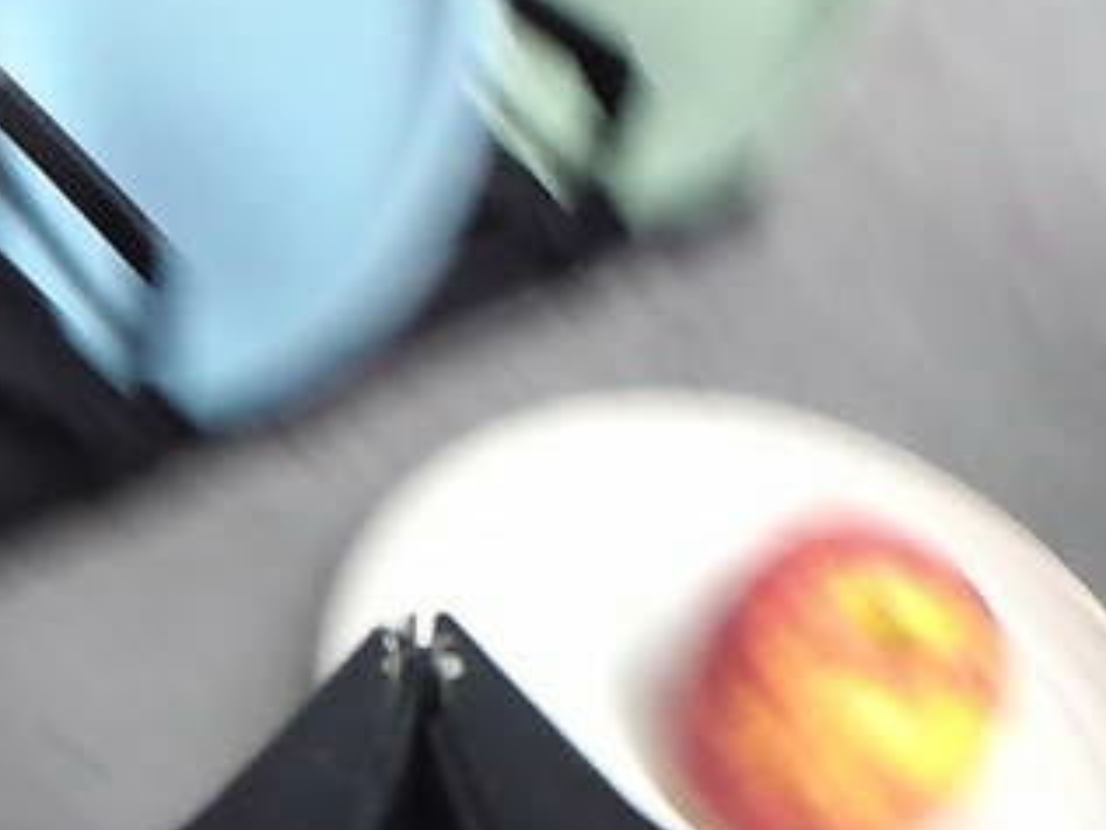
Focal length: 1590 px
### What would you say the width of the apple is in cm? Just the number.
7.6

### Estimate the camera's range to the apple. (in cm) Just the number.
33.0

